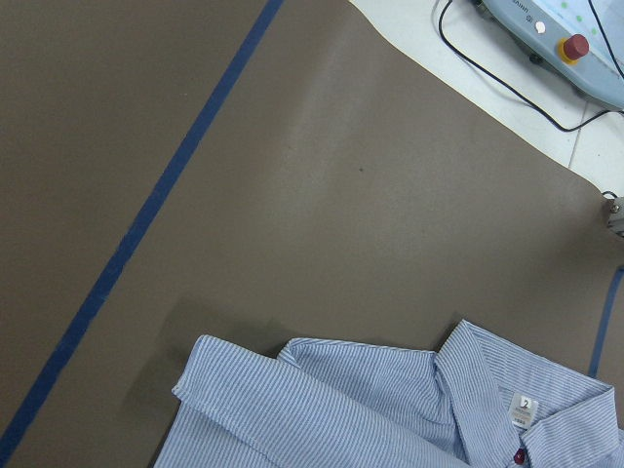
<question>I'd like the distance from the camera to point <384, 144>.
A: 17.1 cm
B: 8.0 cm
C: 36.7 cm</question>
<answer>C</answer>
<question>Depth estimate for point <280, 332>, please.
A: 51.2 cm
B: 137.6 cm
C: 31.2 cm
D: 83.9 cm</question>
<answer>C</answer>
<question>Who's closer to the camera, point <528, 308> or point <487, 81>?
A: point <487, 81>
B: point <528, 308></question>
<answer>B</answer>
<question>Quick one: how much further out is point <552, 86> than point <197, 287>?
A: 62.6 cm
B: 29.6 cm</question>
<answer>B</answer>
